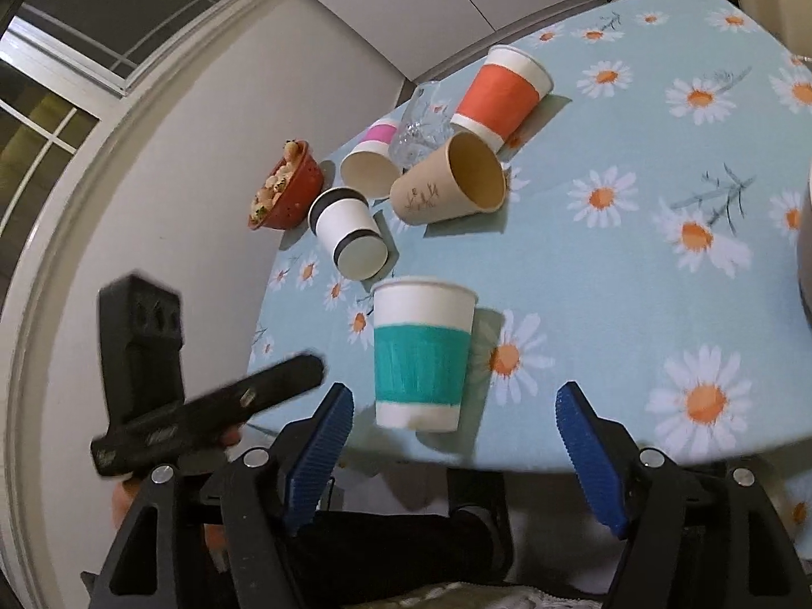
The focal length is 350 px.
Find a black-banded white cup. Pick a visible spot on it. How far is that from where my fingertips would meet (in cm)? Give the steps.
Where the fingertips would meet: at (454, 398), depth ~ 12.9 cm
Black-banded white cup: at (340, 219), depth ~ 33.7 cm
Ahead = object depth - fingertip depth = 33.7 - 12.9 = 20.8 cm
Right of the fingertips ~ -11.4 cm
Down from the fingertips ~ -12.0 cm
Distance = sqrt(ahead**2 + right**2 + down**2) = sqrt(20.8**2 + (-11.4)**2 + (-12.0)**2) = 26.6 cm
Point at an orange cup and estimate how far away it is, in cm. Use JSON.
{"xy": [511, 83], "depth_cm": 26.2}
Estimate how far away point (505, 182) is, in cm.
29.4
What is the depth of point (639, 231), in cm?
20.1
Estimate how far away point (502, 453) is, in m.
0.21
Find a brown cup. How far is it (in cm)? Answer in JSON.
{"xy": [466, 175], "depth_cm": 27.8}
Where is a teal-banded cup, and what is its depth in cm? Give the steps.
Position in the image: (422, 317)
Edge pixels: (416, 430), (426, 278)
Span in the image = sqrt((426 - 416)**2 + (430 - 278)**2) = 152 px
Real span ~ 9.2 cm
Distance from the camera = focal length * real span / span in the image = 350 * 9.2 / 152 = 21.2 cm
